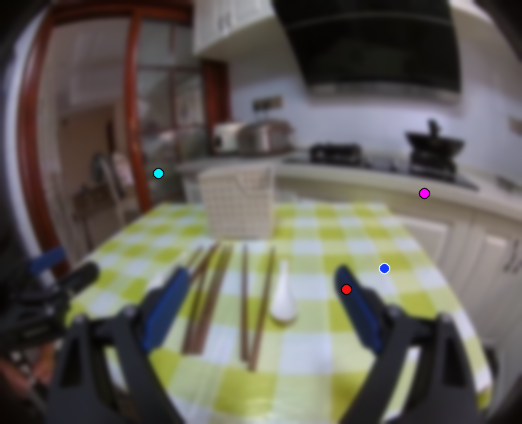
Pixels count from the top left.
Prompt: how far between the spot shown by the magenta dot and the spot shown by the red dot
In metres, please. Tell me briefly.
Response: Around 0.559 m, point to point.

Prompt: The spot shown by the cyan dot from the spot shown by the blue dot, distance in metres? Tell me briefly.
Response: About 1.415 m, straight-line.

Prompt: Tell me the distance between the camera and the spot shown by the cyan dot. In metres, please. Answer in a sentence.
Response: I'd estimate 1.274 m.

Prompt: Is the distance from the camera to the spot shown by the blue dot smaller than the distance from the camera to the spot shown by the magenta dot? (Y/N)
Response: Y

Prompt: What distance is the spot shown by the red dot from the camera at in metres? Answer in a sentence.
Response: I'd say 0.098 m.

